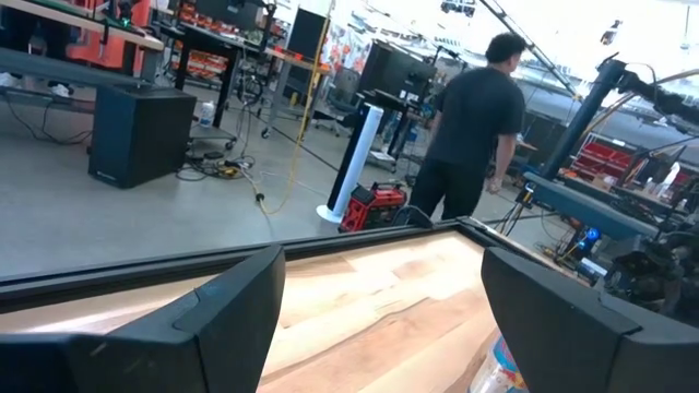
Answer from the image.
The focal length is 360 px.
- How far is the white canned beverage at pixel [498, 377] from where the fingertips are? Reply in plain English.
- Something like 25.2 cm.
